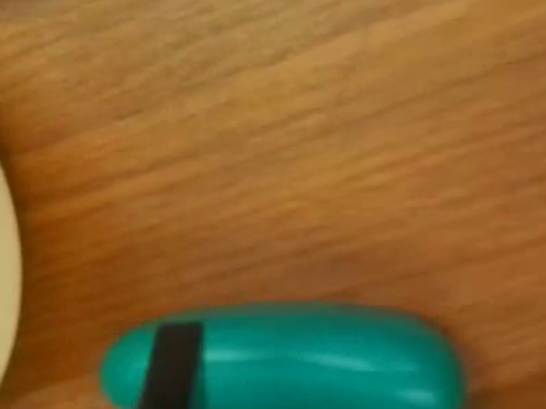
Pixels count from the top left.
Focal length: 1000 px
pixel (464, 92) camera depth - 19.9 centimetres
cucumber-shaped teal toy (x, y) - (311, 365)
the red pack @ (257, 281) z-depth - not in this picture
